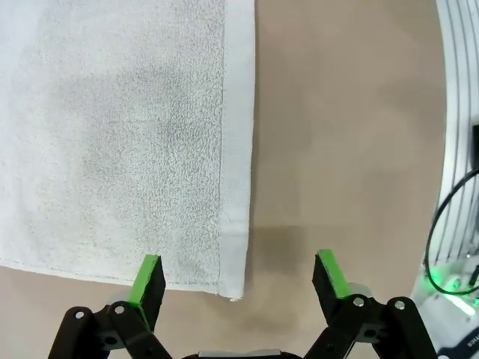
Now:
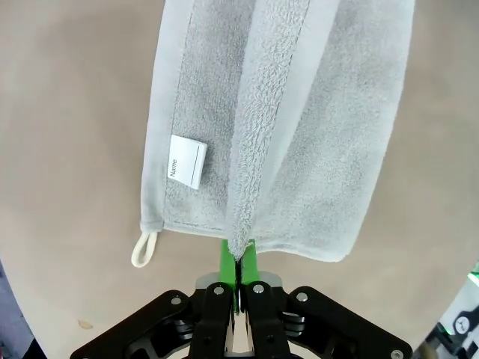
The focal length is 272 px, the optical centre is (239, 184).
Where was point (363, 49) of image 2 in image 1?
[43, 60]
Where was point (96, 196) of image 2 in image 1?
out of view
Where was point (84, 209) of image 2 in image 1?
out of view
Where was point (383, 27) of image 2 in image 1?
[62, 25]
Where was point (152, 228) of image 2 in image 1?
out of view
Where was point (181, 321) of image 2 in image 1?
on the gripper
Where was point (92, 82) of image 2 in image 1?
out of view
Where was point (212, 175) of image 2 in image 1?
out of view
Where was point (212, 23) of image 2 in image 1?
out of view
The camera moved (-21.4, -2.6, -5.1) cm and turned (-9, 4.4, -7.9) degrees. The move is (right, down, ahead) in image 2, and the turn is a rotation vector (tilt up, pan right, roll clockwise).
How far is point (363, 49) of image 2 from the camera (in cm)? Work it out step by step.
In image 1: (43, 60)
Lens distortion: too large to triangulate
Depth by eye ≈ 16.0 cm
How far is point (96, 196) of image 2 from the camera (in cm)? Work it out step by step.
In image 1: out of view, so can't triangulate
Depth by eye ≈ 18.9 cm
